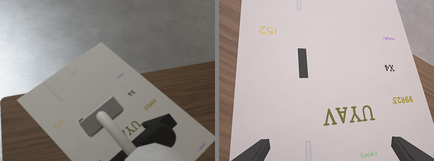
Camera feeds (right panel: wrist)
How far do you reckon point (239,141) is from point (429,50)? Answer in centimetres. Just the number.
25.9

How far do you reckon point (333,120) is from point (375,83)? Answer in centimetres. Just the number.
6.7

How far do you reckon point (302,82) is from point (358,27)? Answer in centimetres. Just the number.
10.4

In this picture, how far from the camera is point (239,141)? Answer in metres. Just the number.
0.114

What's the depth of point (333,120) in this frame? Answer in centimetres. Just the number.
13.9

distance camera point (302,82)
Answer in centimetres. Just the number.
14.3

